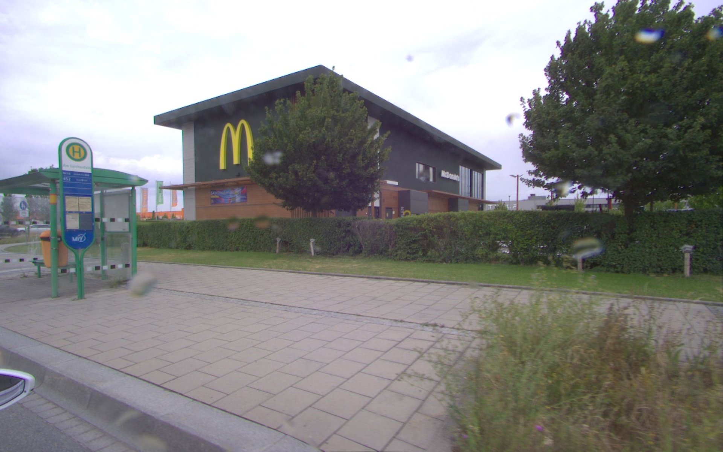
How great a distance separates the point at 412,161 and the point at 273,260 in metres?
23.1

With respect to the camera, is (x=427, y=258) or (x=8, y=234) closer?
(x=427, y=258)

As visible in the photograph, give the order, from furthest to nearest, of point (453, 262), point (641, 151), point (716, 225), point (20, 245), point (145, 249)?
point (20, 245)
point (145, 249)
point (453, 262)
point (716, 225)
point (641, 151)

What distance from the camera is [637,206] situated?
892cm

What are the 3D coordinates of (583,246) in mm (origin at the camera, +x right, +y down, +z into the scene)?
(5351, 310, 8945)

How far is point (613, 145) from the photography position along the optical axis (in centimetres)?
752

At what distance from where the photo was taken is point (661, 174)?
766 centimetres

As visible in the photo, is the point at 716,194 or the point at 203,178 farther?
the point at 203,178

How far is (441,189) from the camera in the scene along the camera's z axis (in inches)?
1523

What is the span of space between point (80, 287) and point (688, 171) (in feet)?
42.3

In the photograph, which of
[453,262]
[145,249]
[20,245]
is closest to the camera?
[453,262]

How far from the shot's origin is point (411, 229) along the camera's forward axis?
38.9 feet

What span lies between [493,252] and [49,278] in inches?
482

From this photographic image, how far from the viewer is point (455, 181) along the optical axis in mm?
42203

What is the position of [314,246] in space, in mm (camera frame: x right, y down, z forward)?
(-1679, 475, 12960)

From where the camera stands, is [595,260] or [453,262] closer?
[595,260]

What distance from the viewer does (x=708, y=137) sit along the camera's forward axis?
21.0ft

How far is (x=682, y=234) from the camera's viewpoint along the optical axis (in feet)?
26.3

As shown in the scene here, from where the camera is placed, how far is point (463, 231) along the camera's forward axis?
35.6 feet

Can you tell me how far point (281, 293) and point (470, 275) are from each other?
161 inches

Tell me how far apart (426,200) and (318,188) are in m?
21.1

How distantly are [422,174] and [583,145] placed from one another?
28.0m

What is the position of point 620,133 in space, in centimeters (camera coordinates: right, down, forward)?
(508, -187, 727)
